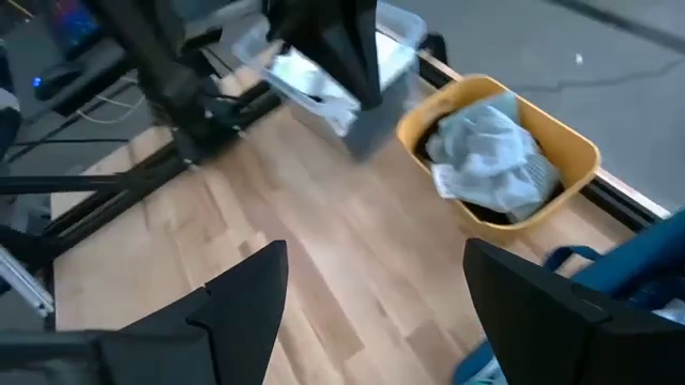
Tell me the gap between the fingertips and the bin located at x=572, y=153. A rough figure will do. Reply in plain English.
Distance from the claw tips to the bin located at x=572, y=153 is estimated at 15 inches.
